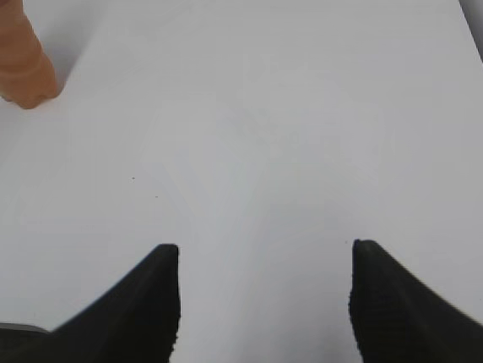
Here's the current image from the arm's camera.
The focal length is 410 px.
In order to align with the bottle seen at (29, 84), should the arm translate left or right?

Left, no doubt.

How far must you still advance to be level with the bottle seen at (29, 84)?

34cm ahead.

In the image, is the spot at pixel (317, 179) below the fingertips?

No.

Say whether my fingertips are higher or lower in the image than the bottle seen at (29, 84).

In the image, the fingertips appear lower than the bottle seen at (29, 84).

